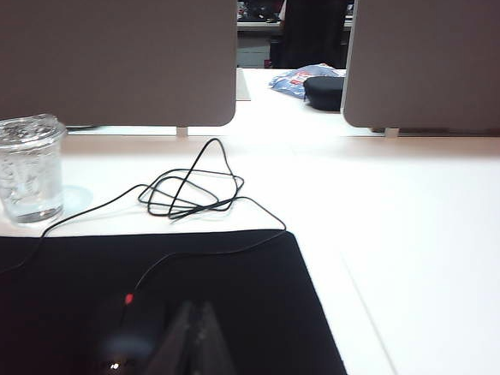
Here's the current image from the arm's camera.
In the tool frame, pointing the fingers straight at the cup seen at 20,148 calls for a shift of 9 in to the left and 4 in down.
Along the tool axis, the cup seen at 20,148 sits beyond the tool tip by 11 in.
